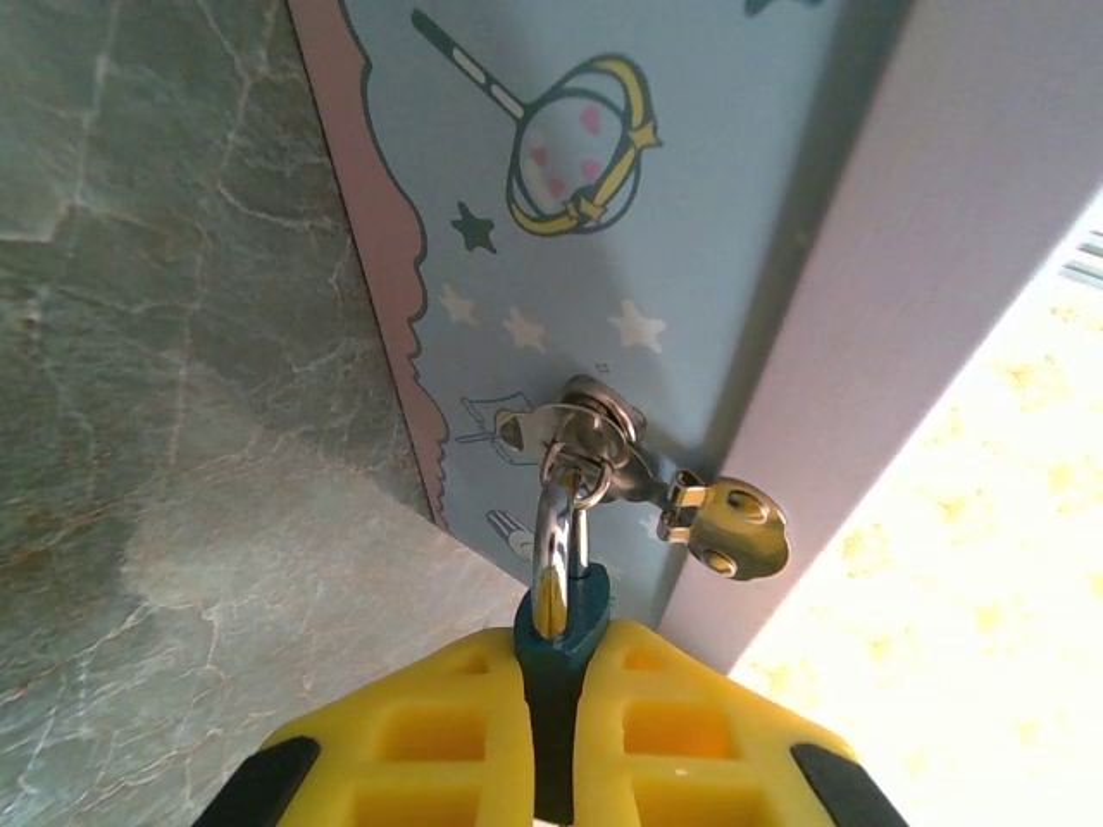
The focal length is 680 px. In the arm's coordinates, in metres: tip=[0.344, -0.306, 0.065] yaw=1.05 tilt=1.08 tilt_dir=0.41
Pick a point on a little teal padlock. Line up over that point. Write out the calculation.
Little teal padlock: pixel (566, 605)
Where the gripper would land: (285, 485)
Gap right in the image ≈ 0.004 m
Gap up in the image ≈ 0.019 m (measured in the arm's xy plane; from this camera angle, the point appears below the landing spot)
Image right, in the arm's axes = (cos(yaw), sin(yaw)) = (cos(1.05), sin(1.05)) = (0.498, 0.867)
Image up, in the arm's axes = (-sin(yaw), cos(yaw)) = (-0.867, 0.498)
Move = gap right * image right + gap up * image up = 0.004 * (0.498, 0.867) + 0.019 * (-0.867, 0.498) = (-0.014, 0.013) m
New position = tip + move = (0.344, -0.306) + (-0.014, 0.013) = (0.330, -0.293) m
Length of the move = sqrt((-0.014)^2 + 0.013^2) = 0.019 m
Already lined up (within 0.02 m)? 0.019 < 0.02, so yes
